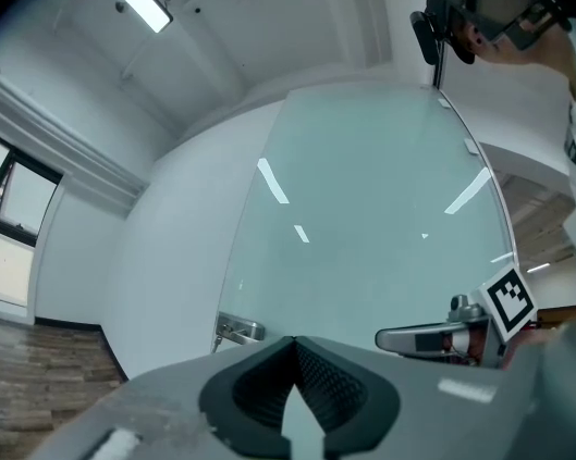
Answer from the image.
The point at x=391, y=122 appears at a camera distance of 557 mm.
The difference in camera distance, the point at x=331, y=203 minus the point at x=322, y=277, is 79 mm.
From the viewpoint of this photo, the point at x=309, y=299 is 408 mm away.
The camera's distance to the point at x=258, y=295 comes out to 462 mm.
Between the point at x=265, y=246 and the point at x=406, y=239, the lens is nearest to the point at x=406, y=239.
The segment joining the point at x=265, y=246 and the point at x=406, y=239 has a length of 414 mm.
